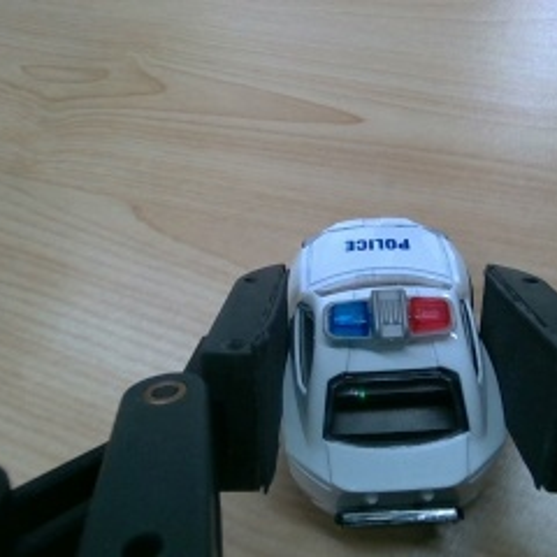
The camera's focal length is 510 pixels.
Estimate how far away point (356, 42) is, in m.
0.18
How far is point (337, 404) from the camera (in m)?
0.08
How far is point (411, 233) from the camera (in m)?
0.10
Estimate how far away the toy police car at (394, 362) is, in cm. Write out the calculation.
True size: about 5.3 cm
Opposite edges: (394, 219), (394, 523)
Size in pixels = 523 - 219 = 304 px
Distance = focal length * true size / size in pixels = 510 * 5.3 / 304 = 8.9 cm
